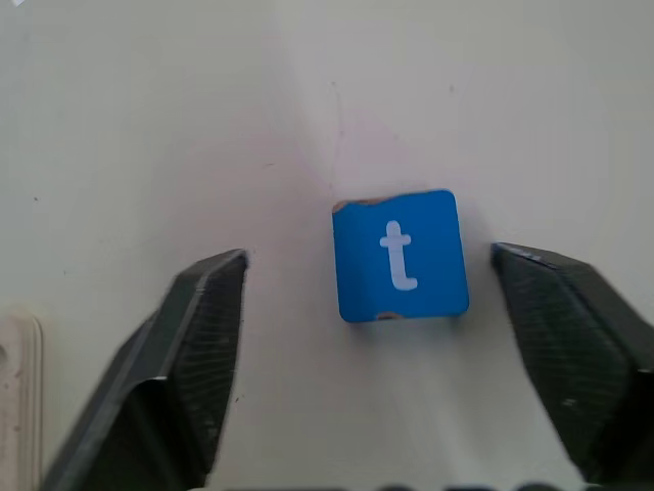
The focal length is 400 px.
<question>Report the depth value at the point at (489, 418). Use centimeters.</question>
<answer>9.8</answer>
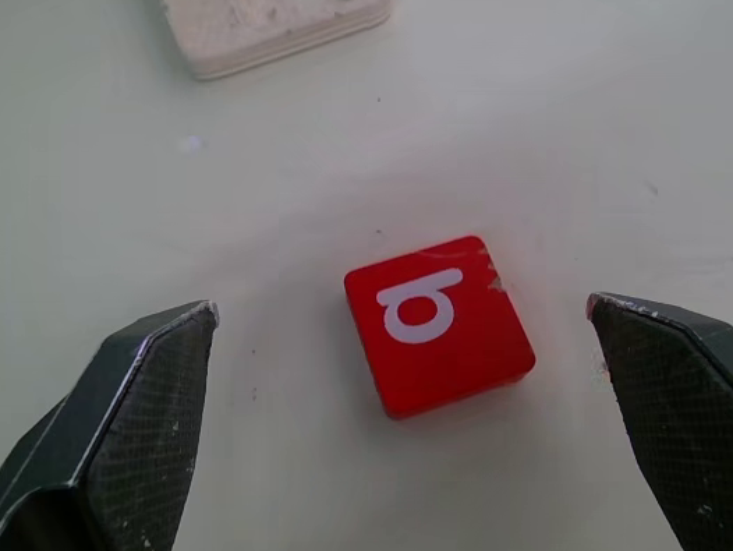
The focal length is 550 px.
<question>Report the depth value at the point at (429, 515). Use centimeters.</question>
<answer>10.0</answer>
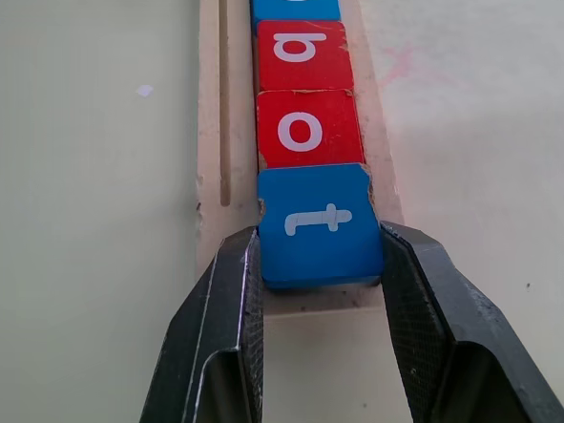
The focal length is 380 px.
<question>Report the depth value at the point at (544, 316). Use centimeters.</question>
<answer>10.8</answer>
